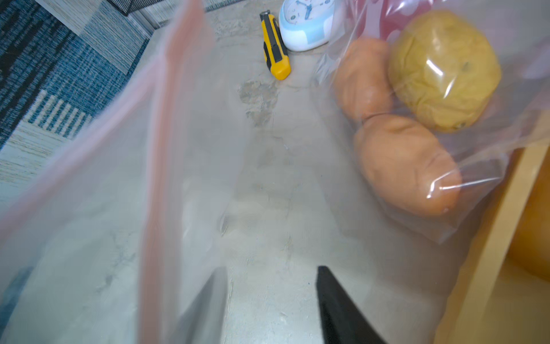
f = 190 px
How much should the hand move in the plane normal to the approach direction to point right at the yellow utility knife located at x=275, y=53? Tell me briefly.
Go 0.1 in right and 4.2 in up.

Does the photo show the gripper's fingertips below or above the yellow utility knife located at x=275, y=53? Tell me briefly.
The gripper's fingertips appear below the yellow utility knife located at x=275, y=53 in the photo.

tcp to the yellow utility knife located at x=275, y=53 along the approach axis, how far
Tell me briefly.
11.2 in forward.

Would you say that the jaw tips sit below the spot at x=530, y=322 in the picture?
No.

